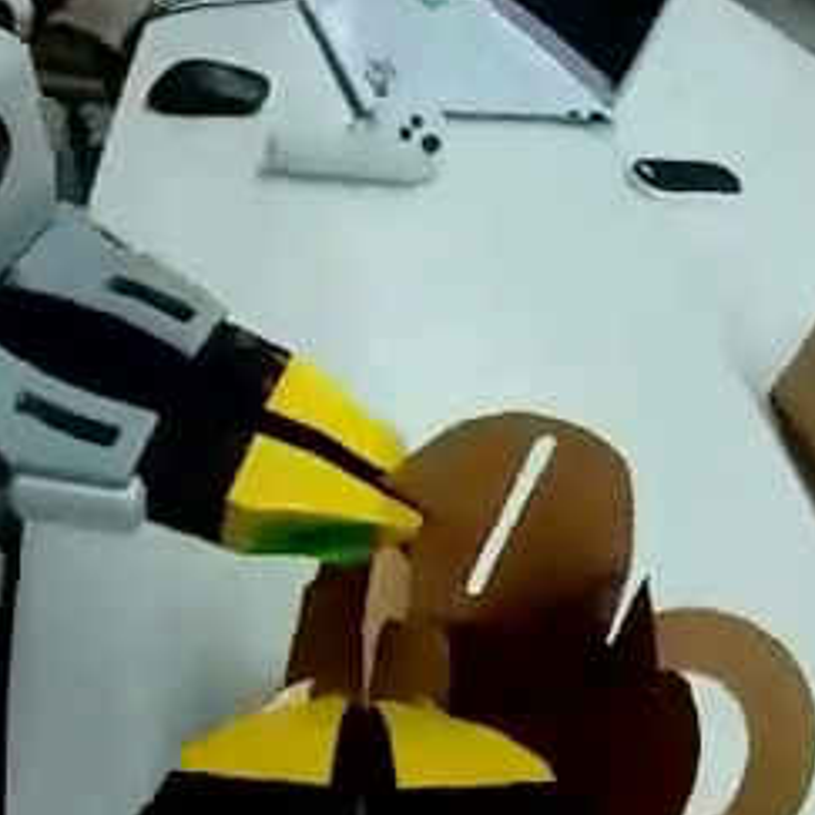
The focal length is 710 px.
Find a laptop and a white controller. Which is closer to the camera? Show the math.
Laptop: pixel (548, 45), depth ≈ 69.7 cm
White controller: pixel (390, 149), depth ≈ 48.3 cm
Compare the depths: 48.3 < 69.7
Closer to the camera: white controller
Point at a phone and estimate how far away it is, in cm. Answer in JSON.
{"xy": [682, 179], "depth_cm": 55.7}
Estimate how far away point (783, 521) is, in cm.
33.6
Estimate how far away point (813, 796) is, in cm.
23.0
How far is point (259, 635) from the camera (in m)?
0.271
